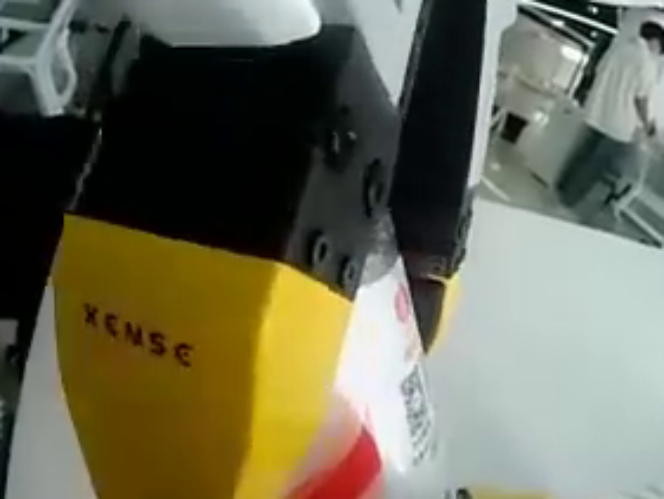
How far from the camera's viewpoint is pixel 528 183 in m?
3.655

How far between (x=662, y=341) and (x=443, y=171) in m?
0.419

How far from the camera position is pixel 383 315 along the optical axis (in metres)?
0.083

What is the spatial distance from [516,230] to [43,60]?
1243mm

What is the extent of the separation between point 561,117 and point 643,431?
404.2 centimetres

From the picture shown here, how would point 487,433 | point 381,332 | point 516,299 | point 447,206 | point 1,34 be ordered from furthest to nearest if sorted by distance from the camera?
point 1,34, point 516,299, point 487,433, point 447,206, point 381,332

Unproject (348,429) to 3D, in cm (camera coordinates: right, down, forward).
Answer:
(0.3, 3.0, 7.9)

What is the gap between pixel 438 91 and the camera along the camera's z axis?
106 mm

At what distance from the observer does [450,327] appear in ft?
0.972

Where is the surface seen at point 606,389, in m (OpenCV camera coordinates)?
(0.186, 0.092, 0.293)

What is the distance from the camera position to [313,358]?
5.1 centimetres

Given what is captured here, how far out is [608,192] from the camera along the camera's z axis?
3024mm

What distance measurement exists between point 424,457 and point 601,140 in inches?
145.79

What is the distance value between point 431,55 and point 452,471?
0.170 m

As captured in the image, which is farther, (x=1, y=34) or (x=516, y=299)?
(x=1, y=34)

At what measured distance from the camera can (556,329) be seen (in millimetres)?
340

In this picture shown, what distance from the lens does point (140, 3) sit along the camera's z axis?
4.4 centimetres

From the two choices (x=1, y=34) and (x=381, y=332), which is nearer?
(x=381, y=332)

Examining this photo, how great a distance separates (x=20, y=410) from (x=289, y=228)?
0.551 ft

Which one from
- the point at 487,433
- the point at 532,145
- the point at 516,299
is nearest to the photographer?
the point at 487,433

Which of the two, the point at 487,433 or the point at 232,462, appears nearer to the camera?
the point at 232,462

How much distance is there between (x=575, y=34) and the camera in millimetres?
4317

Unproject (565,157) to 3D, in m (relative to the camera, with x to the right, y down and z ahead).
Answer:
(1.779, -0.723, 3.488)
